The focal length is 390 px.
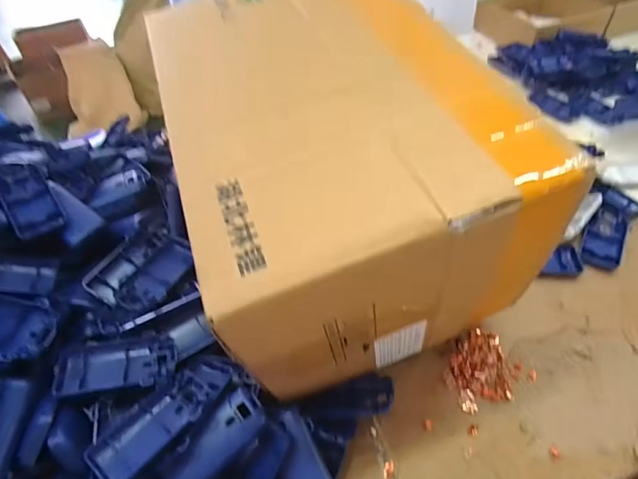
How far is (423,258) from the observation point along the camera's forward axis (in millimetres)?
263

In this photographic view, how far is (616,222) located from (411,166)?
1.334ft

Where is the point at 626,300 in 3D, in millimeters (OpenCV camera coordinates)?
(363, 72, 459)

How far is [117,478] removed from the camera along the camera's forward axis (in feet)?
0.973

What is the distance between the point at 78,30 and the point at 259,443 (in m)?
2.593

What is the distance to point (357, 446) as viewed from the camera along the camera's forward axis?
385mm

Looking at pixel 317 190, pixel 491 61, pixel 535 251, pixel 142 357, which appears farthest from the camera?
pixel 491 61

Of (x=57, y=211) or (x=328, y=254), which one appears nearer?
(x=328, y=254)

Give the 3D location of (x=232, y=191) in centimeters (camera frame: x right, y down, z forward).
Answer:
(-6.1, -3.5, 27.9)

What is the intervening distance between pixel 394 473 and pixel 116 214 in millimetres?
398

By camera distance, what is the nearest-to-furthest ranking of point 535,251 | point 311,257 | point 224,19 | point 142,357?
point 311,257 < point 535,251 < point 142,357 < point 224,19

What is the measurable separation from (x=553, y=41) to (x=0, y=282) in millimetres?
942

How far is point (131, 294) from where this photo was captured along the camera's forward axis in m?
0.402

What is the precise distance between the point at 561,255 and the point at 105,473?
531 mm

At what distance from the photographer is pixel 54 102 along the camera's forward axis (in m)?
2.039

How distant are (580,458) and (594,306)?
0.174 m

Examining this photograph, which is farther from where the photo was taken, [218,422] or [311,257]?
[218,422]

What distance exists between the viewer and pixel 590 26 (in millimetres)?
834

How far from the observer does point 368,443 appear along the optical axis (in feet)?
1.263

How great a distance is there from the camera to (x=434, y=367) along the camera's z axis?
0.423 metres

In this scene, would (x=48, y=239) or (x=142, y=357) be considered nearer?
(x=142, y=357)

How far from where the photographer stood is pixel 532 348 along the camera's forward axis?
431mm

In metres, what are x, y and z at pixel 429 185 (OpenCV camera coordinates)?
(0.074, -0.036, 0.260)
